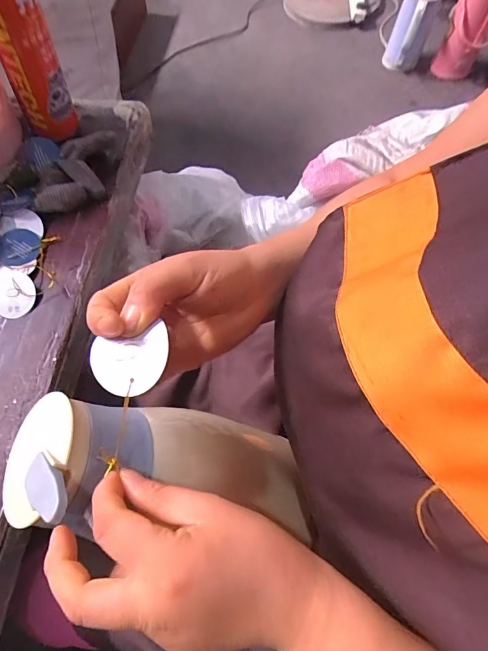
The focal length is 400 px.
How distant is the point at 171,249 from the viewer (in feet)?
2.238

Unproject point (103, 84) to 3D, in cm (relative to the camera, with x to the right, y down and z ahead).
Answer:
(-38.2, -62.3, 109.8)

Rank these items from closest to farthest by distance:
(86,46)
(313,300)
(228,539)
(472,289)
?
1. (472,289)
2. (228,539)
3. (313,300)
4. (86,46)

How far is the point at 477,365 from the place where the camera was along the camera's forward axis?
0.495 feet

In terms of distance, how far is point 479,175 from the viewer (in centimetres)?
22.4

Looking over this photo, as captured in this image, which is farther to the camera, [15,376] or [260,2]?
[260,2]

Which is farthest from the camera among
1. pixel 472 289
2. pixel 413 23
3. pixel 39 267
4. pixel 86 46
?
pixel 413 23

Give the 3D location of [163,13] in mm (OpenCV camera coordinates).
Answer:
(-289, -1031, 1455)

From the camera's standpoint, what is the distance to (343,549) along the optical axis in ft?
0.777

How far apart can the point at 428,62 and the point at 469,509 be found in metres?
1.791

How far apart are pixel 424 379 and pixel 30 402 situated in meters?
0.356

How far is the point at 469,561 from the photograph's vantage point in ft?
0.566

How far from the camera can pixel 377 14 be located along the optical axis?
1.614 m

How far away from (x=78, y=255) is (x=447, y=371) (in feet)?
1.386

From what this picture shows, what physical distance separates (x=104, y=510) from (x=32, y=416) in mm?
119

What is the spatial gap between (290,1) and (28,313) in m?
1.576

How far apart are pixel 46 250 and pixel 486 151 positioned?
42.8 centimetres

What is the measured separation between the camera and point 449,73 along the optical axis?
1542mm

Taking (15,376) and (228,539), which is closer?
(228,539)

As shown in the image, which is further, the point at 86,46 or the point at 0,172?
the point at 86,46

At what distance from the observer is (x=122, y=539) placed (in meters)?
0.170

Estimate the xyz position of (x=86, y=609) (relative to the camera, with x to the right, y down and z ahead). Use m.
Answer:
(-0.072, 0.131, 0.161)

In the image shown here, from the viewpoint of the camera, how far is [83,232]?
0.481 m
